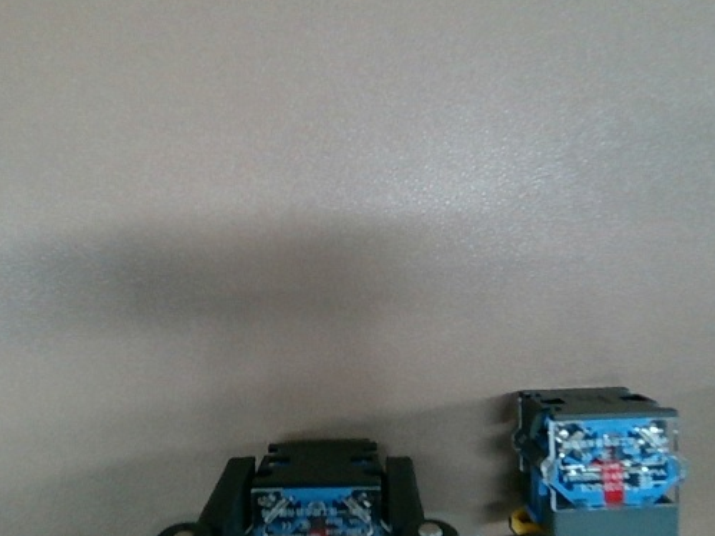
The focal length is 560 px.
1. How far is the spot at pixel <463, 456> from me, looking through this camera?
Estimated at 16.3 centimetres.
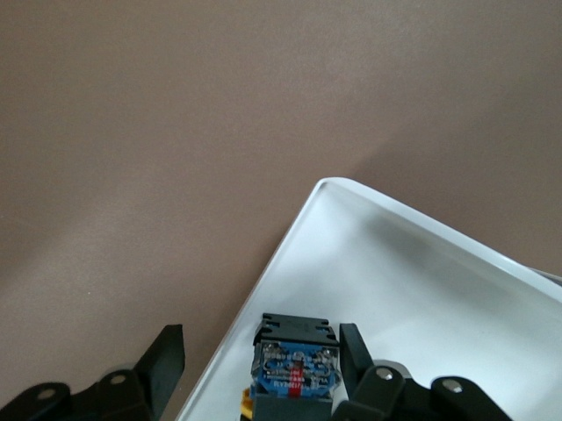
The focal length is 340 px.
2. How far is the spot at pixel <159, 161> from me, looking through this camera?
Estimated at 23.5 centimetres.
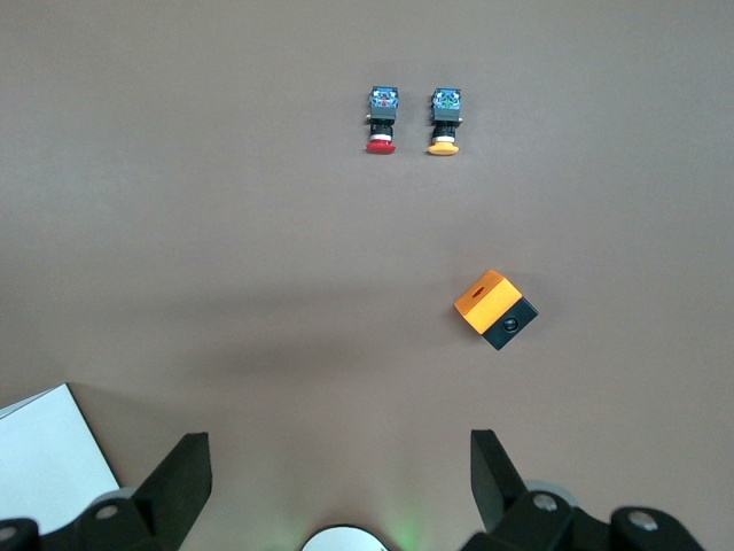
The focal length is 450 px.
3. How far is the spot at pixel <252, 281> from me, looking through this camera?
Estimated at 63.1 centimetres.
